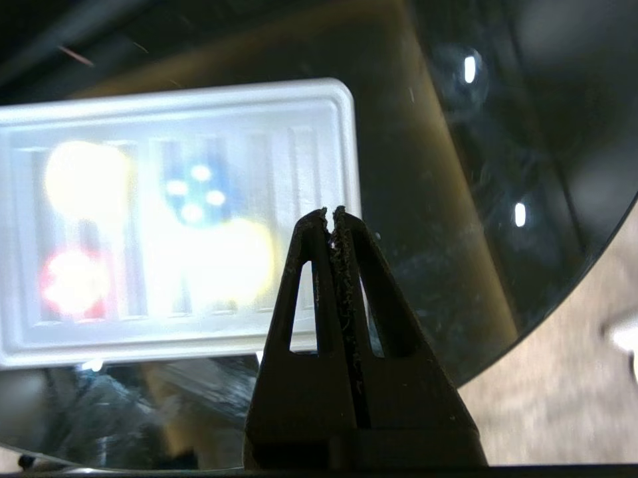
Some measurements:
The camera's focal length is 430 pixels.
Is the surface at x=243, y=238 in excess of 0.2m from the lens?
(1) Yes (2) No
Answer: (1) Yes
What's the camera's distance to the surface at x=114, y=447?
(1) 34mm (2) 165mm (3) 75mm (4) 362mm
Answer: (4) 362mm
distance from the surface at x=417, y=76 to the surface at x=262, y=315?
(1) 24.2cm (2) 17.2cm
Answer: (1) 24.2cm
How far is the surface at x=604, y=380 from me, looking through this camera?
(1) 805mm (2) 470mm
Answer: (1) 805mm
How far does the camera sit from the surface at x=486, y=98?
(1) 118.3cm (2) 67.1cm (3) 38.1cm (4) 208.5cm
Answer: (3) 38.1cm
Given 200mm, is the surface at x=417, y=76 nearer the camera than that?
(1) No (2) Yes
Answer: (1) No
